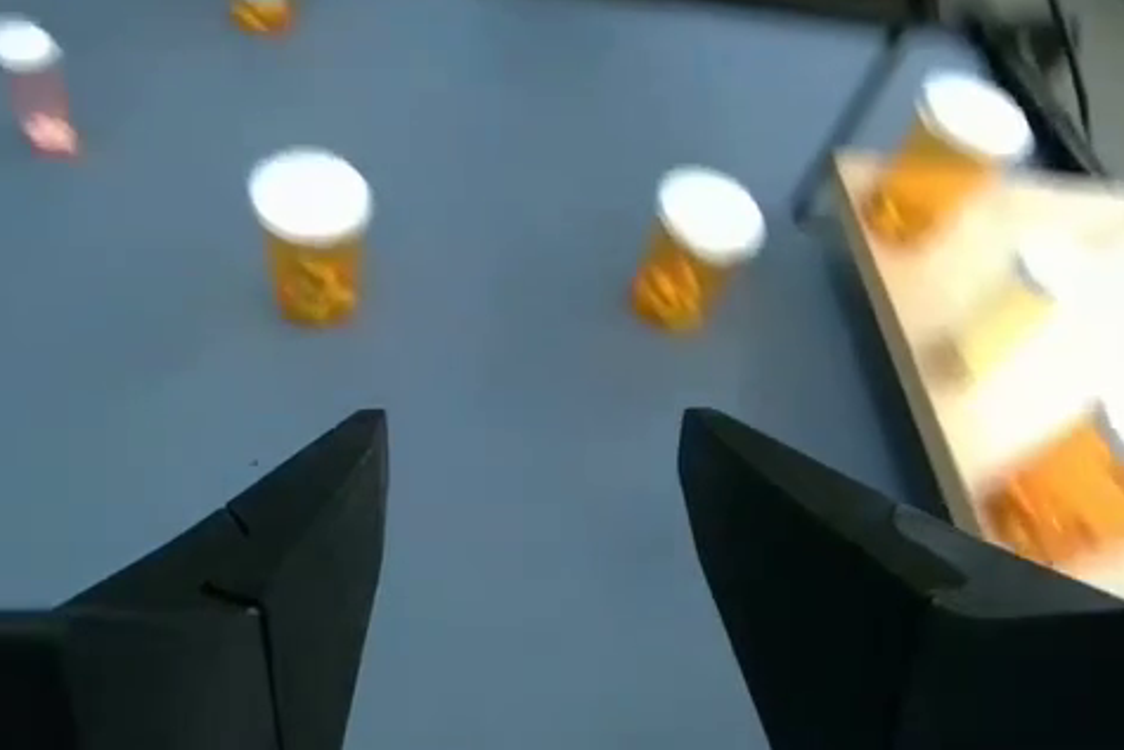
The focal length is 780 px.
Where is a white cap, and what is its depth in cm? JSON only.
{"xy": [308, 190], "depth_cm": 31.0}
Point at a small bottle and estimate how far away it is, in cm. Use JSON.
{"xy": [20, 43], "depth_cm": 35.2}
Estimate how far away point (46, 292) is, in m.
0.337
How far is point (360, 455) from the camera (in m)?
0.088
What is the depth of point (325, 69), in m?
0.465
